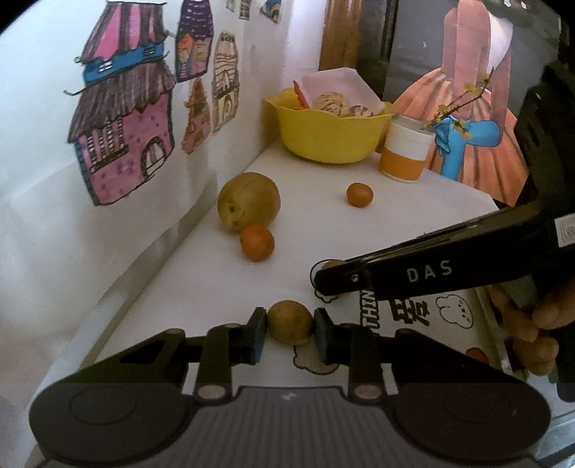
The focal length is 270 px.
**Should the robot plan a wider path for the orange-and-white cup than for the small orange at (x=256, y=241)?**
Yes

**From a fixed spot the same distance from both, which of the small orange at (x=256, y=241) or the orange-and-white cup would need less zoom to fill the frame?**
The orange-and-white cup

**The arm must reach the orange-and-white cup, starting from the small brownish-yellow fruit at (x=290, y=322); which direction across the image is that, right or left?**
Right

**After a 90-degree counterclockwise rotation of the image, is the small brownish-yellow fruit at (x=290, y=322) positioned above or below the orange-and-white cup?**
Below

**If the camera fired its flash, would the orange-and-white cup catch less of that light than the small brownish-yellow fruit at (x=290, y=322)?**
Yes

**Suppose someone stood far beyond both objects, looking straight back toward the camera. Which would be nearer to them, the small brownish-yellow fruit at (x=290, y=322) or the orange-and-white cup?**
The orange-and-white cup

